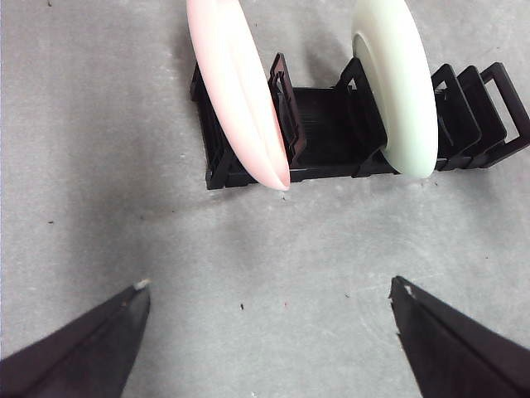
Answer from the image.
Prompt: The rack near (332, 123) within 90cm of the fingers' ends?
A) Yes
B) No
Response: A

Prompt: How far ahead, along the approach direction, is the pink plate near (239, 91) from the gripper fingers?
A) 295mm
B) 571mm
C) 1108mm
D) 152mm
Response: D

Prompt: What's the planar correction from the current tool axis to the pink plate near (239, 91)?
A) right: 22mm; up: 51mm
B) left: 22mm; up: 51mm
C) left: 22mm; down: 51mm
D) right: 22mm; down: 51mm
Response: B

